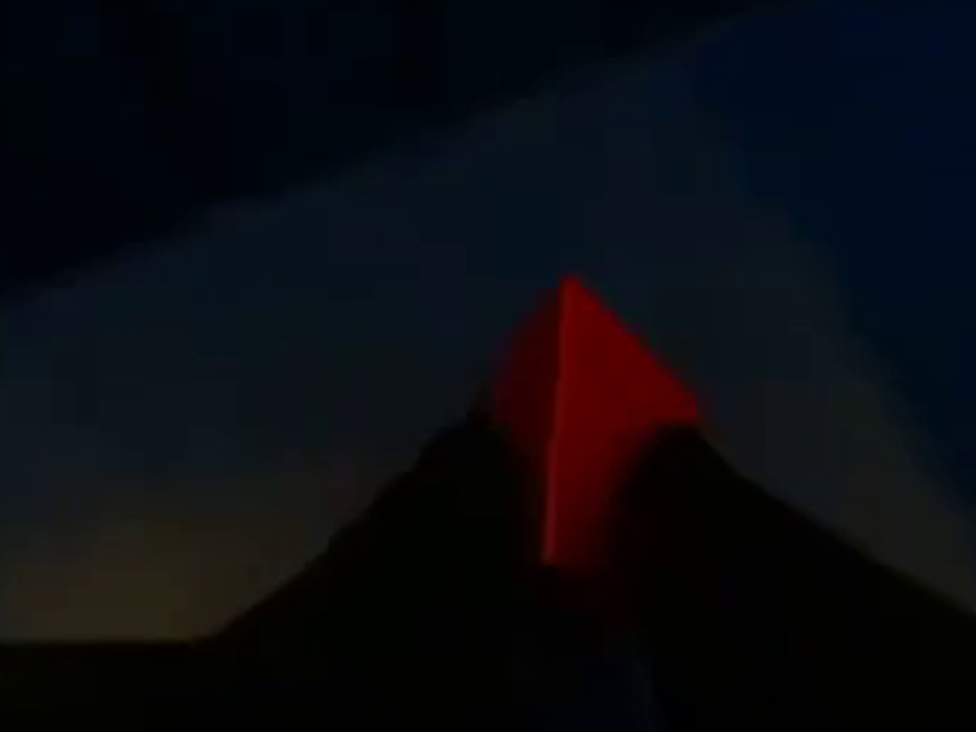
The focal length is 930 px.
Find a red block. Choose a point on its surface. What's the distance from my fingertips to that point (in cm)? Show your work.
Where the fingertips would meet: at (568, 461), depth ~ 10.9 cm
Red block: at (568, 393), depth ~ 10.1 cm
Forward = object depth - fingertip depth = 10.1 - 10.9 = -0.8 cm
Right of the fingertips ~ -0.1 cm
Down from the fingertips ~ -0.9 cm
Straight-line distance = sqrt(forward**2 + right**2 + down**2) = sqrt((-0.8)**2 + (-0.1)**2 + (-0.9)**2) = 1.2 cm
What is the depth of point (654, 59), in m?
0.147
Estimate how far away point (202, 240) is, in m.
0.132
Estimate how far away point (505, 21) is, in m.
0.126
